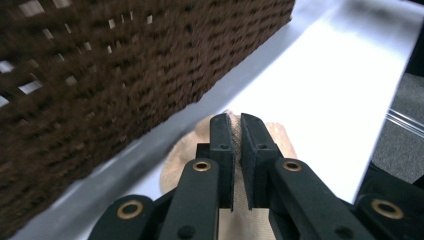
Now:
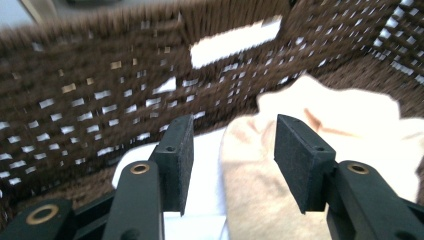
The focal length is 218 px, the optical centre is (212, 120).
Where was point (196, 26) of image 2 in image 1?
out of view
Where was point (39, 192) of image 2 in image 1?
out of view
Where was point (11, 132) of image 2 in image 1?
out of view
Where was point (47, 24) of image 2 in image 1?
out of view
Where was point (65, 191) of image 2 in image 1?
out of view
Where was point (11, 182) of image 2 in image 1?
out of view
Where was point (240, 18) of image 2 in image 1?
out of view
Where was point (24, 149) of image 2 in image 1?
out of view
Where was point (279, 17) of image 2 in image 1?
out of view
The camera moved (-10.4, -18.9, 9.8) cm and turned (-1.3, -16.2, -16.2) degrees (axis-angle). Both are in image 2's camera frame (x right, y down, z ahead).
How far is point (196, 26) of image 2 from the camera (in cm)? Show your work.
In image 1: out of view, so can't triangulate
Estimated depth ≈ 13.1 cm
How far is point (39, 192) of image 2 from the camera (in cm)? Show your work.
In image 1: out of view, so can't triangulate
Estimated depth ≈ 16.2 cm
